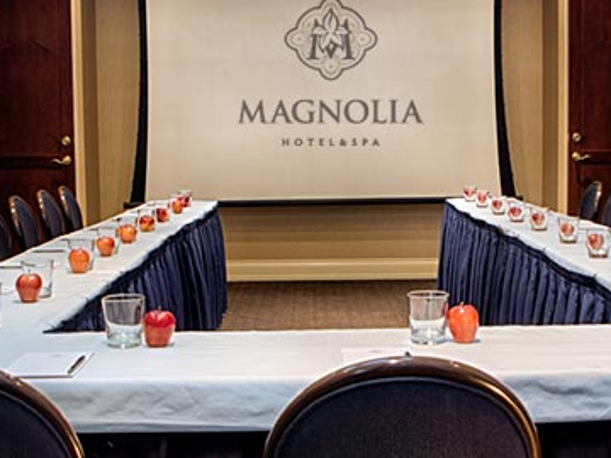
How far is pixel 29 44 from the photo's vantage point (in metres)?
8.59

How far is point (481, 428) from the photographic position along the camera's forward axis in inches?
58.4

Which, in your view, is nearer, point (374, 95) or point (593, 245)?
point (593, 245)

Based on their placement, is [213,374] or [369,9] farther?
[369,9]

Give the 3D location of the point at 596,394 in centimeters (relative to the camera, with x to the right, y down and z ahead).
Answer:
(60, 34, 211)

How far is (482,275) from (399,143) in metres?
3.03

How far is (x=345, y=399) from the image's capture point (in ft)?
4.78

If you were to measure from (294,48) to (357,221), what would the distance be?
160 centimetres

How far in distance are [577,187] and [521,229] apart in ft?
11.4

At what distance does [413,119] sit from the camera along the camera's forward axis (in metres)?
8.86

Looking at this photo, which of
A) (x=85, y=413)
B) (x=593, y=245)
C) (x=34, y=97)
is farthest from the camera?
(x=34, y=97)

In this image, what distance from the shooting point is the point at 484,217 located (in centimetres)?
620

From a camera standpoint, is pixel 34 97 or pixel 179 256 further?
pixel 34 97

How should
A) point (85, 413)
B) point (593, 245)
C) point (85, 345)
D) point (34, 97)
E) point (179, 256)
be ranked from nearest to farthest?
1. point (85, 413)
2. point (85, 345)
3. point (593, 245)
4. point (179, 256)
5. point (34, 97)

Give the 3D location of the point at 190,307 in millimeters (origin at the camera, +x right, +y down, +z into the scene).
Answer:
(-670, 465, 6119)

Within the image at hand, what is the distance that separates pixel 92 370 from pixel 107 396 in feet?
0.41

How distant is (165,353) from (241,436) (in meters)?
0.27

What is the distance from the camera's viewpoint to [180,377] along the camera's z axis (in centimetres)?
214

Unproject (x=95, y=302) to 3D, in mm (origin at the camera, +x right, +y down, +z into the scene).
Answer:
(-694, 245, 3471)

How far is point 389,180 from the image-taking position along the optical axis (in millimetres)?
8925

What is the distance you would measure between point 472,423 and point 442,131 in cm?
753

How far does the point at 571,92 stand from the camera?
859cm

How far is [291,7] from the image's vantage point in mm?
8774
